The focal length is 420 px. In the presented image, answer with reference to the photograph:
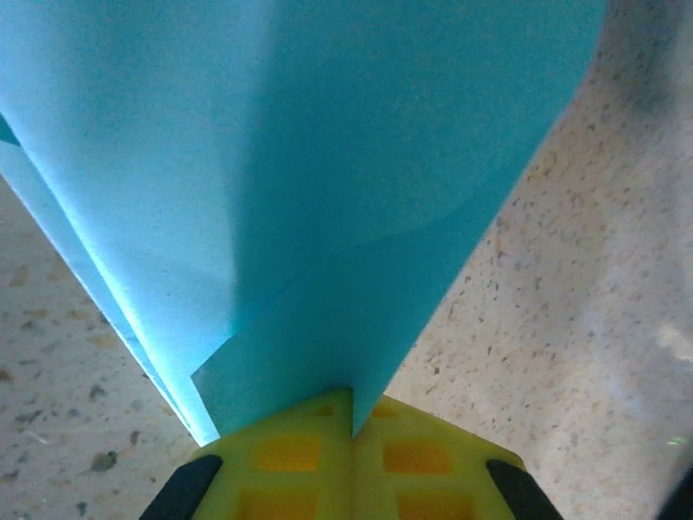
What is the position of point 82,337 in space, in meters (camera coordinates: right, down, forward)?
(-0.041, 0.012, 0.064)

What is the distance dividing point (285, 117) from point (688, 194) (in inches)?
8.21

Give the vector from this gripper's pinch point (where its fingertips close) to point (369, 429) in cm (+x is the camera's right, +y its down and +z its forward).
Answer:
(0.3, -0.5, -2.1)

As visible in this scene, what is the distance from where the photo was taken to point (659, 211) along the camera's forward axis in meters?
0.18

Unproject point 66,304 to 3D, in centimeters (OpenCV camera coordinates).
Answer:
(-4.2, 0.7, 6.2)

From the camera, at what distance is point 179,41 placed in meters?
0.07

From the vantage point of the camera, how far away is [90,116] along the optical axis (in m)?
0.06

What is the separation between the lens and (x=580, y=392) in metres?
0.16

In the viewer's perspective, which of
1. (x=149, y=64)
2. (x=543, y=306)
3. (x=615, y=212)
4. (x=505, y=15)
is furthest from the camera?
(x=615, y=212)

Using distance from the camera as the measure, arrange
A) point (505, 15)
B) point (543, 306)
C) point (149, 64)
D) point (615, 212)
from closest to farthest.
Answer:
point (149, 64), point (505, 15), point (543, 306), point (615, 212)

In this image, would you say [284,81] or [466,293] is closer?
[284,81]

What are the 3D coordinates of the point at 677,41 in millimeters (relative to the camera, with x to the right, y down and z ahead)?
(131, -86, 165)

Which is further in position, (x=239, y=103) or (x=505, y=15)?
(x=505, y=15)

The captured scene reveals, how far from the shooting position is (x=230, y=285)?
7.8 cm

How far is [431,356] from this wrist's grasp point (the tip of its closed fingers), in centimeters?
2.8

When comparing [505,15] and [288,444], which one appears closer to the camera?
[288,444]

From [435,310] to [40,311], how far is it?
83 millimetres

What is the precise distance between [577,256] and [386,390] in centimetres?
8.9

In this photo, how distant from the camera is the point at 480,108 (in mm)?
105

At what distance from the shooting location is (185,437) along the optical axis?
7.6cm

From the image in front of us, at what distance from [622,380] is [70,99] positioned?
21.6 cm

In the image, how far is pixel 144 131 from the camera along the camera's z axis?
65mm

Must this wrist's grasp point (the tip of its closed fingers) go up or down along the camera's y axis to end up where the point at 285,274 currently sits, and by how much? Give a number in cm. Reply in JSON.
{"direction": "up", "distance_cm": 3.1}

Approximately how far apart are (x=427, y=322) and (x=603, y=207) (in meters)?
0.09

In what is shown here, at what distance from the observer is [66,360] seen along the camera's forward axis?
0.208ft

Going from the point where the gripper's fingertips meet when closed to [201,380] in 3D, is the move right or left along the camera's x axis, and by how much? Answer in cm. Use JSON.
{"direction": "left", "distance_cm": 2.8}

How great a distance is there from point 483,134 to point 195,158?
73mm
